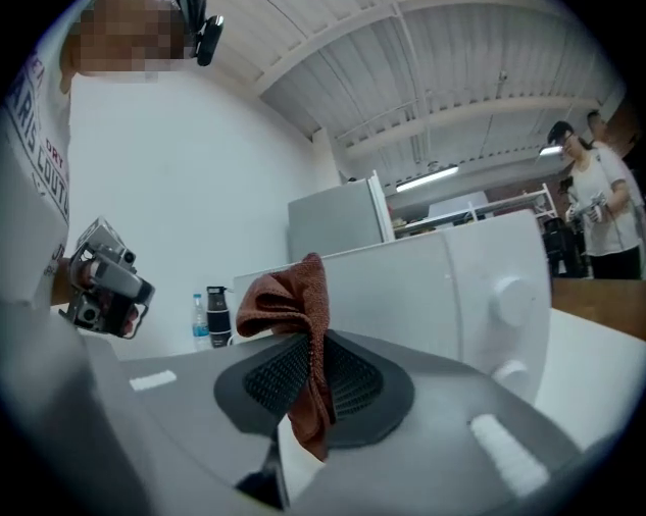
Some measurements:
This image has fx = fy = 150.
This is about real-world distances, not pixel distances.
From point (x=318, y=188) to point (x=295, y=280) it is 1662mm.
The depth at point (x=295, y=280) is 117mm.
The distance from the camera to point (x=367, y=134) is 1836mm.
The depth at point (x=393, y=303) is 137mm.
